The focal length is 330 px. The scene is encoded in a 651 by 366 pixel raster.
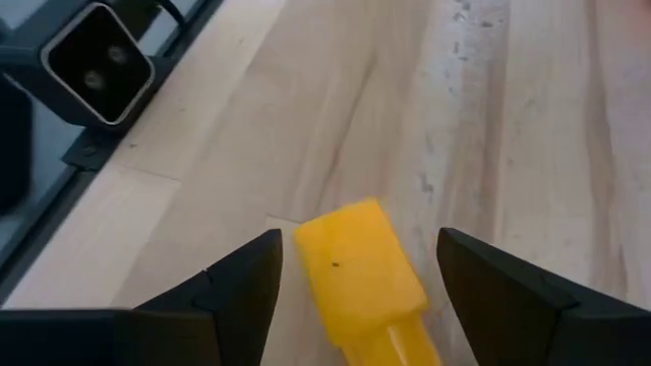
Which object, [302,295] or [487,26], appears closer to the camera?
[302,295]

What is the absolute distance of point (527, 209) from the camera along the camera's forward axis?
0.452 feet

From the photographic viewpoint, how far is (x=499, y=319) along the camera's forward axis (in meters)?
0.074

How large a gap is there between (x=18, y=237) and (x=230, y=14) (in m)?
0.170

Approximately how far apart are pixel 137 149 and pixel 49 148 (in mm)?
49

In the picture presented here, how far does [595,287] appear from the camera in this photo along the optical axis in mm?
121

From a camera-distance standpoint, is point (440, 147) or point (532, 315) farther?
point (440, 147)

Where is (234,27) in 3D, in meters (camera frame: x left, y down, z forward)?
(0.059, -0.100, 0.209)

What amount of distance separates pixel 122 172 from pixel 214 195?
0.167ft

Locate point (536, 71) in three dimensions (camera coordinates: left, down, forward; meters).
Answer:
(-0.111, -0.060, 0.174)

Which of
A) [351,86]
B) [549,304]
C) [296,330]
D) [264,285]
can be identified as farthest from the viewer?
[351,86]

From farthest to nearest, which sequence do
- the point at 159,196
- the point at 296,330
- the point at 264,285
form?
the point at 159,196 → the point at 296,330 → the point at 264,285

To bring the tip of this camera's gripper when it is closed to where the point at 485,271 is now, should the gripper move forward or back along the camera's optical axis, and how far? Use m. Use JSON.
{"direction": "back", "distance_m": 0.031}

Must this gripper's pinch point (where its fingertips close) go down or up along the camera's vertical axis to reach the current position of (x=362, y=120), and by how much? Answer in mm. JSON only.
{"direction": "up", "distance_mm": 51}

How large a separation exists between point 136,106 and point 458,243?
0.169m

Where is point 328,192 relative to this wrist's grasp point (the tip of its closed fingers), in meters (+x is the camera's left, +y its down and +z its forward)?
(0.010, -0.015, 0.039)

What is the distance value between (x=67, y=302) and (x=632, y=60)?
0.957 feet

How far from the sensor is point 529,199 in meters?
0.140

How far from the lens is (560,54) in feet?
0.586

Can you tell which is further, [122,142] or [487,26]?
[487,26]

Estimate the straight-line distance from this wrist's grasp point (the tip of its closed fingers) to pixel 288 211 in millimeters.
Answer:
46

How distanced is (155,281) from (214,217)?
0.113ft

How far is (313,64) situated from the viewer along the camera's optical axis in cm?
18.8

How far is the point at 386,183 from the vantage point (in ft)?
0.486

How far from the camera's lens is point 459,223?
137 mm

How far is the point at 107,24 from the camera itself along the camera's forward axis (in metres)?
0.149

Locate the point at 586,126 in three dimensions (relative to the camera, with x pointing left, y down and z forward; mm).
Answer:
(-123, -28, 155)
